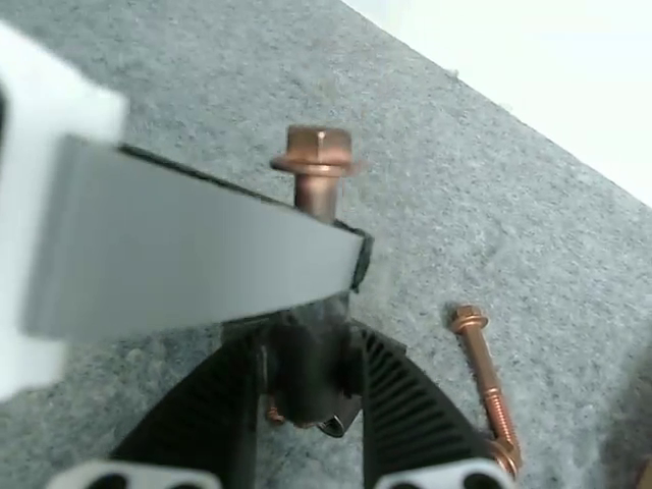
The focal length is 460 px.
Question: Depth ordering question: the surface at (211, 432) in front of the surface at (336, 96) relative to the camera?
A. Yes B. No
Answer: A.

Question: Depth ordering question: the surface at (399, 392) in front of the surface at (426, 281) relative to the camera?
A. No B. Yes
Answer: B.

Question: Depth ordering question: the surface at (327, 338) in front of the surface at (376, 299) relative to the camera?
A. Yes B. No
Answer: A.

Question: Can you estimate how far the surface at (336, 96) is from the surface at (399, 392)?
A. 169 mm B. 1067 mm C. 312 mm D. 577 mm
Answer: C.

Question: what is distance of the surface at (232, 384) to the camera
A. 99 mm B. 163 mm
Answer: A.

Question: Estimate the real-world distance between the surface at (426, 281) and the surface at (327, 338).
A. 159 mm B. 79 mm
Answer: A.

Question: Please compute the straight-line distance between the surface at (376, 299) and the surface at (232, 384).
A. 690 mm B. 326 mm C. 154 mm
Answer: C.

